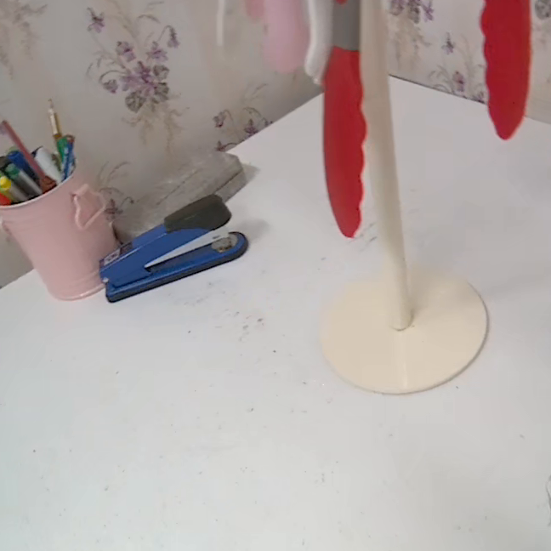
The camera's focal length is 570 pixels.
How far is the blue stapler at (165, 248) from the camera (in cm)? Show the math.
Physical size ≈ 13.6 cm
Opposite edges: (100, 275), (225, 225)
Apparent size = sqrt((225 - 100)^2 + (275 - 225)^2) = 135 px
Distance from the camera = focal length * physical size / apparent size = 570 * 13.6 / 135 = 57.4 cm
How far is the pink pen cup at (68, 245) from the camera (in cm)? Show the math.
Physical size ≈ 10.9 cm
Opposite edges: (45, 193), (90, 294)
Apparent size = sqrt((90 - 45)^2 + (294 - 193)^2) = 111 px
Distance from the camera = focal length * physical size / apparent size = 570 * 10.9 / 111 = 56.0 cm
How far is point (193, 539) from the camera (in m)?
0.40
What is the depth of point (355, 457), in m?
0.41
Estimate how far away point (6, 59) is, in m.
0.63
